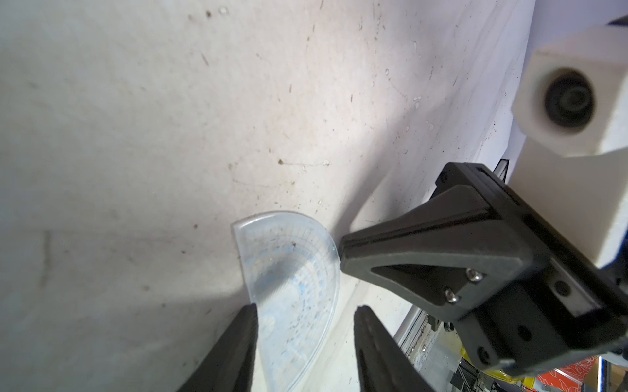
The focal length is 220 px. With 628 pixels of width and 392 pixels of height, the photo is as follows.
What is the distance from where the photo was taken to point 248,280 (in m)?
0.09

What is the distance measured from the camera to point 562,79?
0.250 feet

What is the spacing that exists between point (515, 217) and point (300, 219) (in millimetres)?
109

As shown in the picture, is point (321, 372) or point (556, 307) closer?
point (556, 307)

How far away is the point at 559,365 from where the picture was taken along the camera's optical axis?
9.7cm

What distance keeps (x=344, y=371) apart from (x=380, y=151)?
0.523 feet

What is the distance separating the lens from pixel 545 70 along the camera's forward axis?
7.7 cm

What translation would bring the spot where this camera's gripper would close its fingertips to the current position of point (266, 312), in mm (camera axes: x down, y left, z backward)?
(2, 20, -9)

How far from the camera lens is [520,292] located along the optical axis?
107 mm

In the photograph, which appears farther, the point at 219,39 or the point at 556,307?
the point at 556,307

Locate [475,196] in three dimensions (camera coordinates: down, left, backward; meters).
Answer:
(0.001, -0.091, -0.121)

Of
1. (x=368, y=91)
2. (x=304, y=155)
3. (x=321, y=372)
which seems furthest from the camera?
(x=321, y=372)

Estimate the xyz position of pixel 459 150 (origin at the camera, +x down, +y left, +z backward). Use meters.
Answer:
(-0.046, -0.170, -0.249)

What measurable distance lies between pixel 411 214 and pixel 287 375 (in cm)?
11.1

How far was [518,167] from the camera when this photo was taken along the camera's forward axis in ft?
0.40

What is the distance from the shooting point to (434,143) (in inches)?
7.78

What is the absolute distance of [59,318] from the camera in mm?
56

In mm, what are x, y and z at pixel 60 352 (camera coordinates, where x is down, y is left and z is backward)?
(39, 66, -58)

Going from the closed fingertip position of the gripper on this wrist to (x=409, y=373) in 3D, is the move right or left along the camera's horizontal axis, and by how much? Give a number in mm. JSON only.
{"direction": "right", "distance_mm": 28}

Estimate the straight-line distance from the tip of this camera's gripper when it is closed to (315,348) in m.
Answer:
0.06

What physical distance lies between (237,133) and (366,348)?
0.288 ft

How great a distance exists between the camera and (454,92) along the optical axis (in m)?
0.20

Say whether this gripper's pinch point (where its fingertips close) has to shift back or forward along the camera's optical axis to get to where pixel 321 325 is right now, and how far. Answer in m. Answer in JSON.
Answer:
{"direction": "forward", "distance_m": 0.043}

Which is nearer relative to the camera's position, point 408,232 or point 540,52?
point 540,52

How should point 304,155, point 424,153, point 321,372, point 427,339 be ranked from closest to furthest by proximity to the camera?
point 304,155 → point 321,372 → point 424,153 → point 427,339

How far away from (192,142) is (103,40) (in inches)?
1.09

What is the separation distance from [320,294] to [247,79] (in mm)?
111
